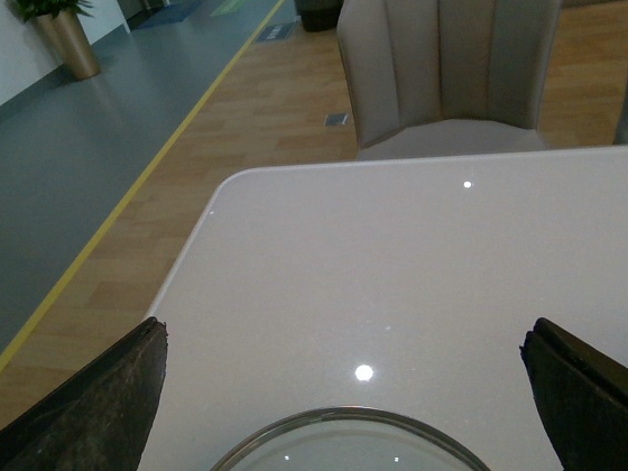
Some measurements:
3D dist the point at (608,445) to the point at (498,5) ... 116 centimetres
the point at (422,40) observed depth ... 113 centimetres
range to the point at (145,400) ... 9 centimetres
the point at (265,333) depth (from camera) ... 42 centimetres
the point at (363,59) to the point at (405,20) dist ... 14 centimetres
